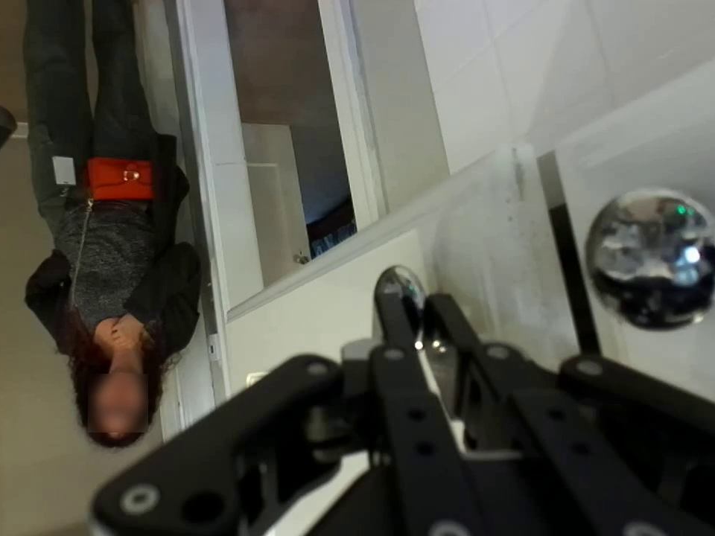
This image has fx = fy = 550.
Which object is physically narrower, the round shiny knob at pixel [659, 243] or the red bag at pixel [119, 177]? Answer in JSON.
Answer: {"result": "round shiny knob"}
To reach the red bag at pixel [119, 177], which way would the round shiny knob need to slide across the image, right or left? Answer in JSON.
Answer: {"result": "left"}
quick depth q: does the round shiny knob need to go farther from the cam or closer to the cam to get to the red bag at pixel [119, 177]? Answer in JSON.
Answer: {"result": "farther"}
